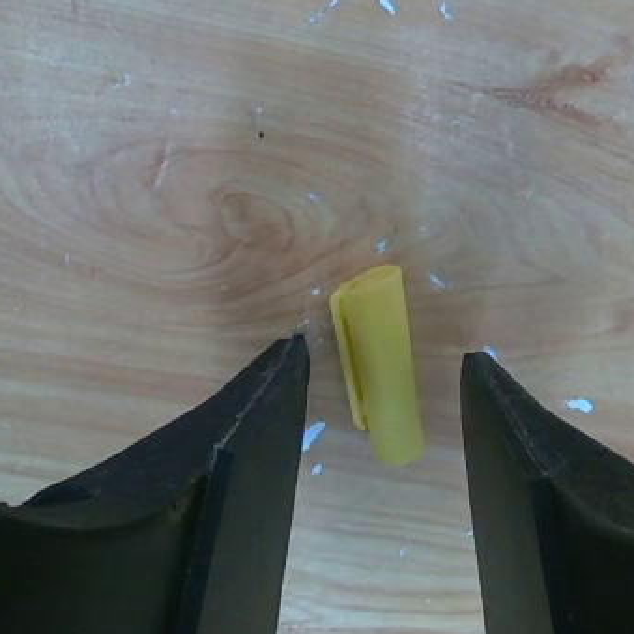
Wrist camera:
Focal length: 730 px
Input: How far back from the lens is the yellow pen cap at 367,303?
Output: Its depth is about 145 mm.
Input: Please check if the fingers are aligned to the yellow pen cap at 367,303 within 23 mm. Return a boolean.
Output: True
